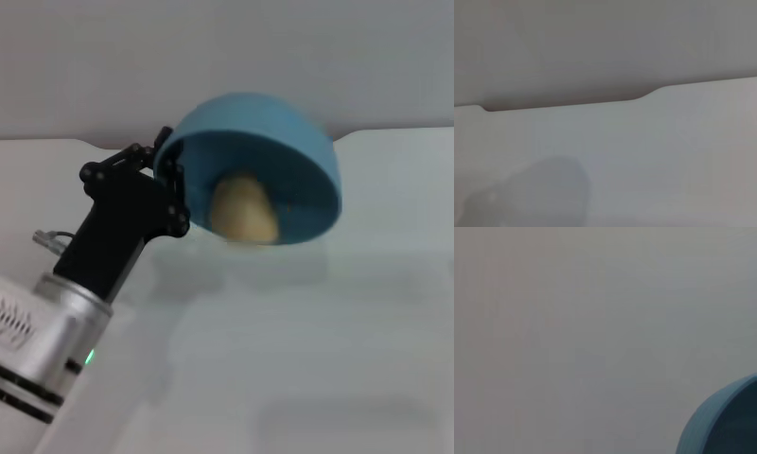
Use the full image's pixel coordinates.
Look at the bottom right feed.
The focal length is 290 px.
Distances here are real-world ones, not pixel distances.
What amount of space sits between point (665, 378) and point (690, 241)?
0.778 ft

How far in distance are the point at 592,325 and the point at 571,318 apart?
3.6 centimetres

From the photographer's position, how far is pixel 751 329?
51.5 cm

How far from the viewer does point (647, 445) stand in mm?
442

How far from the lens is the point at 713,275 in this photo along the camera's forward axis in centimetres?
50.1

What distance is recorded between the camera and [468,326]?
0.394 metres

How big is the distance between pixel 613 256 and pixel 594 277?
0.152 feet

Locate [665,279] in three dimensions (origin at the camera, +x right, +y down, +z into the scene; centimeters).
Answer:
(10.5, -10.3, 47.8)

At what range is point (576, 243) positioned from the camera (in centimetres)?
44.2

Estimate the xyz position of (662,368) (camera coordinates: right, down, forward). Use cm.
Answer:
(9.7, 4.4, 46.8)

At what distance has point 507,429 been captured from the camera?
40.7cm

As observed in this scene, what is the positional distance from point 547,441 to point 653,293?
280mm

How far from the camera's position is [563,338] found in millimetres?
432

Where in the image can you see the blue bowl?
(723, 420)

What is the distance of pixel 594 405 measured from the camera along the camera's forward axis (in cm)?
43.8
